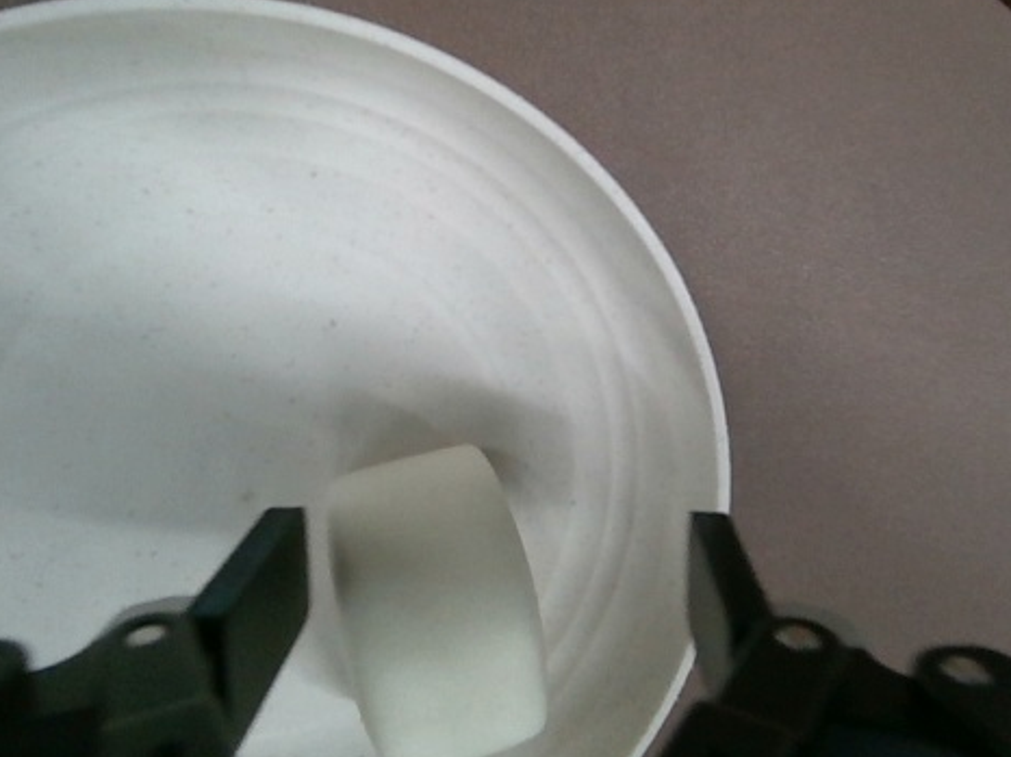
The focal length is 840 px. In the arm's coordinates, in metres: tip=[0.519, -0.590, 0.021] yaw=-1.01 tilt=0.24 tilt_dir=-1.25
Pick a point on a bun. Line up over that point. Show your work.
Bun: pixel (437, 608)
Where the gripper would land: (496, 576)
Gap right in the image ≈ -0.013 m
Gap up in the image ≈ 0.004 m
Image right, in the arm's axes = (cos(yaw), sin(yaw)) = (cos(-1.01), sin(-1.01)) = (0.532, -0.847)
Image up, in the arm's axes = (-sin(yaw), cos(yaw)) = (0.847, 0.532)
Move = gap right × image right + gap up × image up = -0.013 × (0.532, -0.847) + 0.004 × (0.847, 0.532) = (-0.004, 0.013) m
Goal = tip + move = (0.519, -0.590) + (-0.004, 0.013) = (0.515, -0.577) m
Distance to move = √((-0.004)² + 0.013²) = 0.014 m
Lined up to begin with (within 0.02 m)? 0.014 < 0.02, so yes
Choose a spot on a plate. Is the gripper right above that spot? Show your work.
Plate: pixel (176, 274)
Where the gripper would land: (496, 576)
Gap right in the image ≈ -0.057 m
Gap up in the image ≈ 0.061 m
Image right, in the arm's axes = (cos(yaw), sin(yaw)) = (cos(-1.01), sin(-1.01)) = (0.532, -0.847)
Image up, in the arm's axes = (-sin(yaw), cos(yaw)) = (0.847, 0.532)
Move = gap right × image right + gap up × image up = -0.057 × (0.532, -0.847) + 0.061 × (0.847, 0.532) = (0.021, 0.081) m
Goal = tip + move = (0.519, -0.590) + (0.021, 0.081) = (0.540, -0.509) m
Distance to move = √(0.021² + 0.081²) = 0.084 m
Lined up (within 0.02 m)? 0.084 ≥ 0.02, so no
